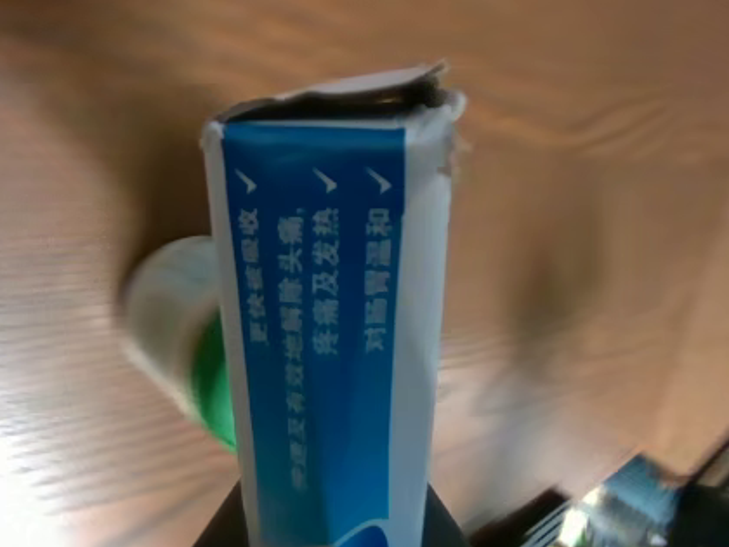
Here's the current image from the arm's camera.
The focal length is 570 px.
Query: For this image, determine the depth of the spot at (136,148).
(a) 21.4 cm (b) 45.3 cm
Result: (a)
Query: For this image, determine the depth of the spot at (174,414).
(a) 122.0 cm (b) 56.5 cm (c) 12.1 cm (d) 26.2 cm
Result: (d)
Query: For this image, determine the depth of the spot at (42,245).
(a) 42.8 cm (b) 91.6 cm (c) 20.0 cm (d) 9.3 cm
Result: (c)
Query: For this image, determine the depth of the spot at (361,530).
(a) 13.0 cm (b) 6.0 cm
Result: (b)
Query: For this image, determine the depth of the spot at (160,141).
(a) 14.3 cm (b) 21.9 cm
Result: (b)
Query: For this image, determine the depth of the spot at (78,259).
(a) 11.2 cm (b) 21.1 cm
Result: (b)
